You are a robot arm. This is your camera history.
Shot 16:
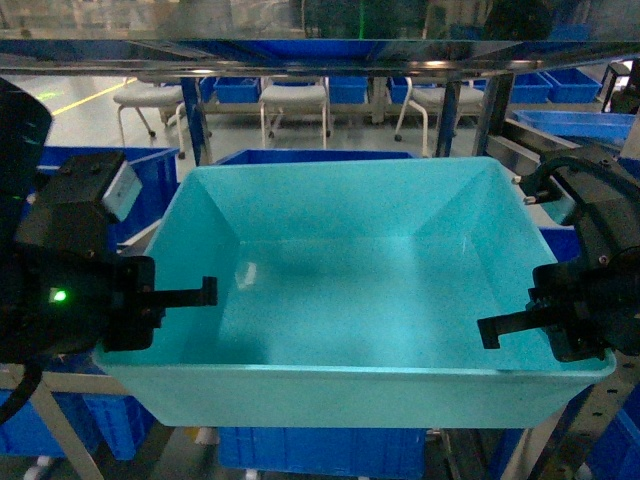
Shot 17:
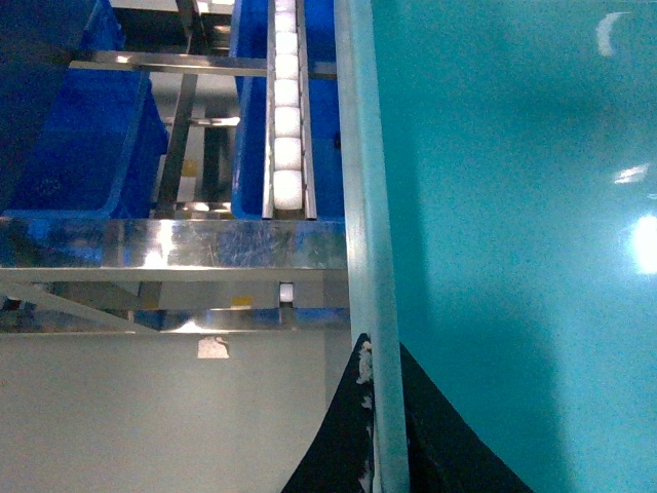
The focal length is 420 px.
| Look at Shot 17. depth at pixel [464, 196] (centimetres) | 17 |
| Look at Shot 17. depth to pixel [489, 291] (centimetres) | 17 |
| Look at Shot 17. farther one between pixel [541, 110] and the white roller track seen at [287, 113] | white roller track seen at [287, 113] |
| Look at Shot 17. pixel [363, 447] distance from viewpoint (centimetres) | 6 |
